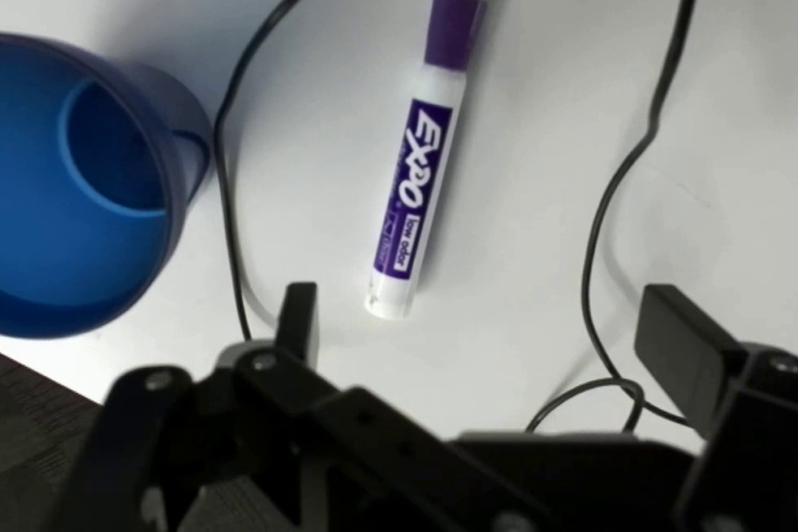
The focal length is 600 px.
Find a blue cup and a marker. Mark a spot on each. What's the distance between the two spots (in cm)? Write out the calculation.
Blue cup: at (30, 155), depth ~ 20.7 cm
Marker: at (456, 15), depth ~ 19.9 cm
Offset in the image plane ~ 15.4 cm
Depth offset = 20.7 - 19.9 = 0.8 cm
Distance = sqrt(offset in the image plane**2 + depth offset**2) = sqrt(15.4**2 + 0.8**2) = 15.4 cm
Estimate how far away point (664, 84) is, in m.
0.22
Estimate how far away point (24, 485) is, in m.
0.99
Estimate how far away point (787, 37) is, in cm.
21.3
